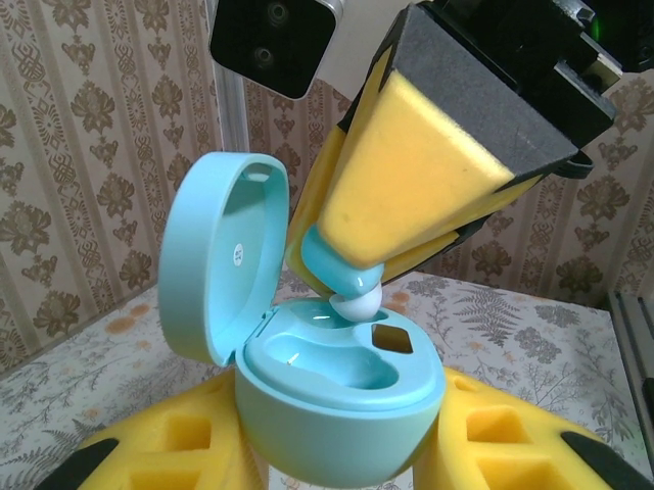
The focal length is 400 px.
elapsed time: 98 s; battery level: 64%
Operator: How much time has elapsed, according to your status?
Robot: The elapsed time is 98 s.
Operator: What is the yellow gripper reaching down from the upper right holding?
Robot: a blue and white earbud
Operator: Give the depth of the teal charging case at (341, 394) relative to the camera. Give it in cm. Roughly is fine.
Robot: 6 centimeters.
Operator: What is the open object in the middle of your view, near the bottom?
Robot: a light blue earbud charging case
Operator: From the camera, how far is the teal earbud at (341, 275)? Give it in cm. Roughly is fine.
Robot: 9 centimeters.
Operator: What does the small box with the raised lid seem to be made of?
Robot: smooth plastic
